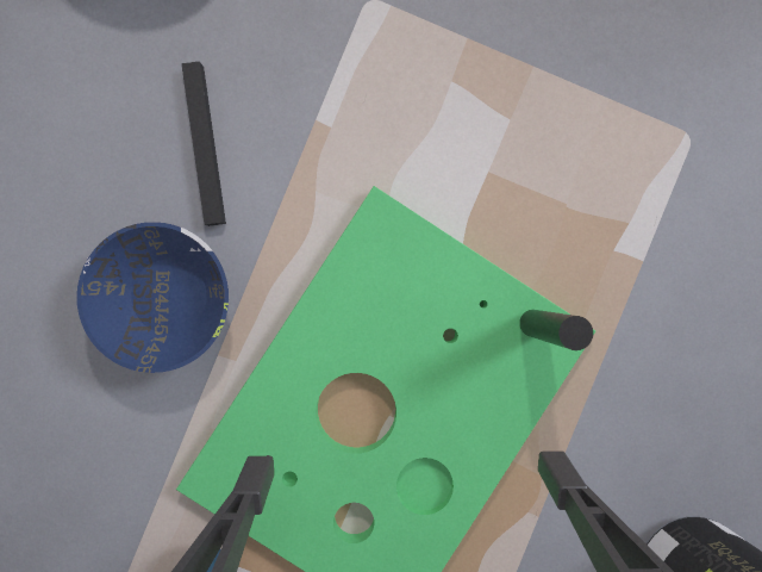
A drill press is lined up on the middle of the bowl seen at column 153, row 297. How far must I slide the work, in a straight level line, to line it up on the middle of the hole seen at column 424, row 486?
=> 18.2 cm
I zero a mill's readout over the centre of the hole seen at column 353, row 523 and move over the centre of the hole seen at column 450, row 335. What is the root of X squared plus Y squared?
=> 12.0 cm
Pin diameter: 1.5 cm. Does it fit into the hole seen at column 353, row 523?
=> yes
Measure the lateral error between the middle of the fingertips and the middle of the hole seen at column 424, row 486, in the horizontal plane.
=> 5.4 cm
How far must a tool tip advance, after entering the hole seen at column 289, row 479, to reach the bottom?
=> 0.5 cm
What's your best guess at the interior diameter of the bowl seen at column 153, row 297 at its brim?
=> 7.6 cm
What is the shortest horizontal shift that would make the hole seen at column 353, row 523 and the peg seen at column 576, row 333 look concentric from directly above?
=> 15.3 cm
